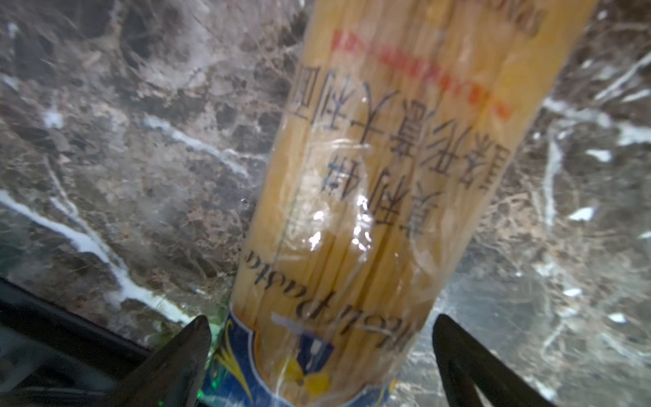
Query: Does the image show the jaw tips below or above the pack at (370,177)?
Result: below
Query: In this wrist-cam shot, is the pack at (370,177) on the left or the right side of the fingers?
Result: right
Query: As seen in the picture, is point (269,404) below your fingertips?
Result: yes
